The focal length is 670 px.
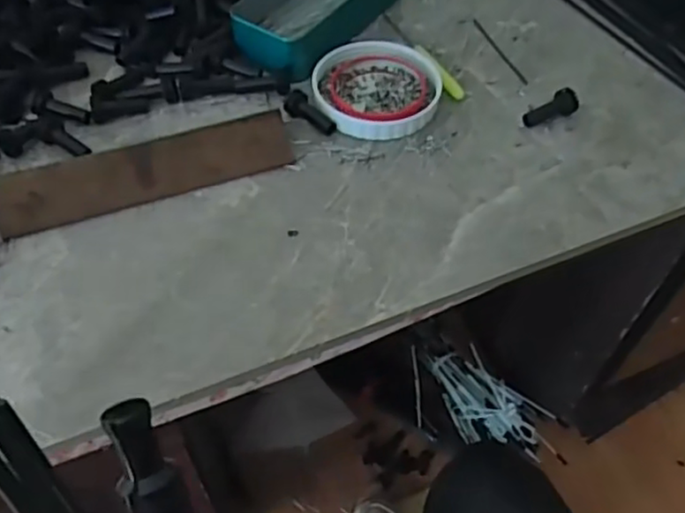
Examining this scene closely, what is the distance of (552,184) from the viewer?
434mm

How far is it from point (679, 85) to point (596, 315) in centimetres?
41.6

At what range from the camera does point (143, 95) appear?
1.561 feet

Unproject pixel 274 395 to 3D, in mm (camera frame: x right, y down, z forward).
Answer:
(-112, 228, 1094)

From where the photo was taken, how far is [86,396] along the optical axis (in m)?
0.339

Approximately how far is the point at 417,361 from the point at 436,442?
14.3cm

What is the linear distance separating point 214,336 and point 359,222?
114 millimetres

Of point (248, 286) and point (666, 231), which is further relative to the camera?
point (666, 231)

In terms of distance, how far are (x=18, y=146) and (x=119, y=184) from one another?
8.9 centimetres

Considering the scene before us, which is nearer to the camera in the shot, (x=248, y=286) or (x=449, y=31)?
(x=248, y=286)

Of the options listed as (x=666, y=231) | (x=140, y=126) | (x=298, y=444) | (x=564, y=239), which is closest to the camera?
(x=564, y=239)

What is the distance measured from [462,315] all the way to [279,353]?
2.923 ft

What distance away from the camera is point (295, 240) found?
15.81 inches

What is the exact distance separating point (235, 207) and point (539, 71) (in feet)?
0.856

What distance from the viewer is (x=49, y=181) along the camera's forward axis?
0.400 metres

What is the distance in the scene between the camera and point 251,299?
1.227ft

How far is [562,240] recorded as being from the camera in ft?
1.324

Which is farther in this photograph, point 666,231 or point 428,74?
point 666,231

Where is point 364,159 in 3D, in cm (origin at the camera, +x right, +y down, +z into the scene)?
(1.4, -6.5, 44.5)

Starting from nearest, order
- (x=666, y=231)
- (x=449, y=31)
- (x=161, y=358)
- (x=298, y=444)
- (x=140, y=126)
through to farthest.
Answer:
(x=161, y=358), (x=140, y=126), (x=449, y=31), (x=666, y=231), (x=298, y=444)

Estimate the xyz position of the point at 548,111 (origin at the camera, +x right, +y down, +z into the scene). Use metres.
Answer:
(0.145, -0.102, 0.470)

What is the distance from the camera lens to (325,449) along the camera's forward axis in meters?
1.111

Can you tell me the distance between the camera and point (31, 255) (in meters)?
0.394
